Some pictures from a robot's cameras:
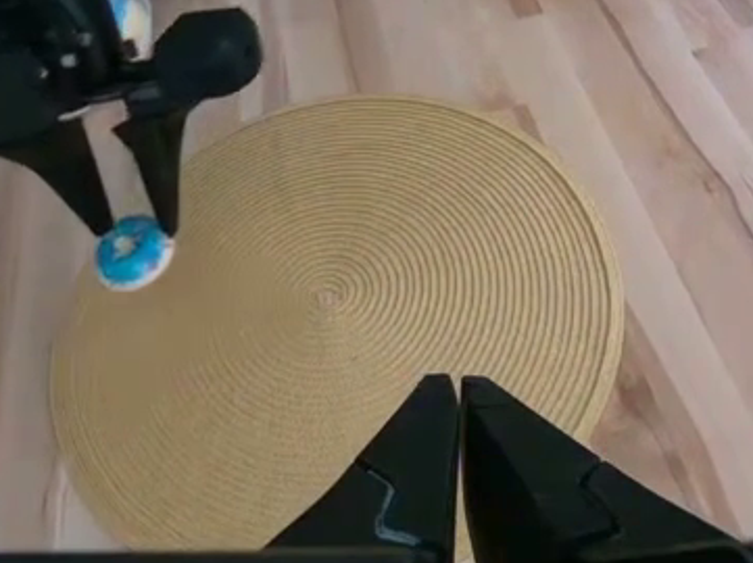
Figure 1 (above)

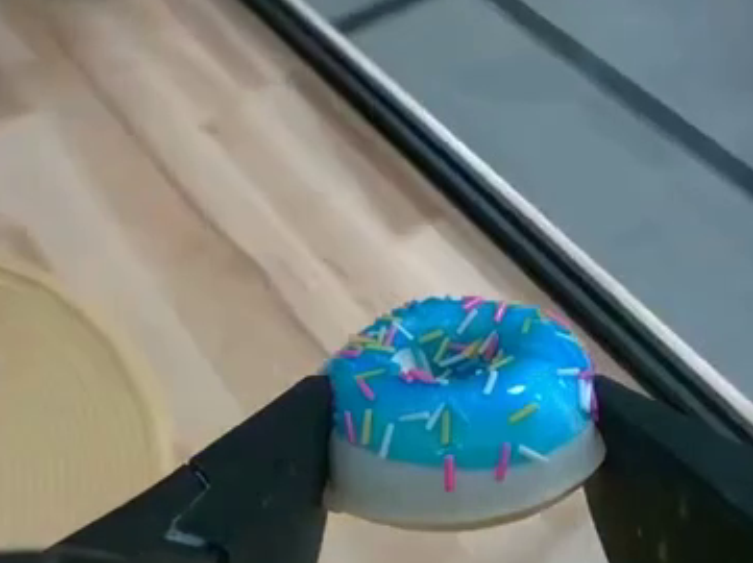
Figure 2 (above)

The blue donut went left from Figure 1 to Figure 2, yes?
no
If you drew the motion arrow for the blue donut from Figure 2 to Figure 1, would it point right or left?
left
